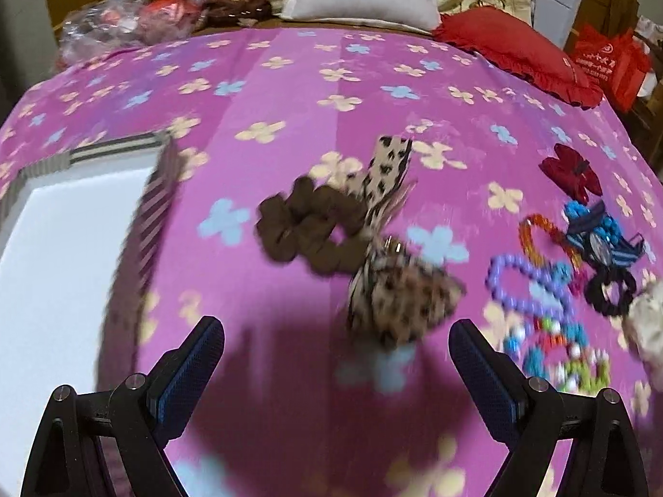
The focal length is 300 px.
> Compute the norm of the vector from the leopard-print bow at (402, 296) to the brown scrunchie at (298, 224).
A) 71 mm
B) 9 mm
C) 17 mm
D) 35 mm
A
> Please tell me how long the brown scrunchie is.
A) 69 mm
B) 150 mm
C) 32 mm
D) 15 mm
A
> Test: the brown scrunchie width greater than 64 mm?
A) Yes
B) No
B
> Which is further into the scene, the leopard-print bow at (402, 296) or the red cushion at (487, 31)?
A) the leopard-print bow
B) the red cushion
B
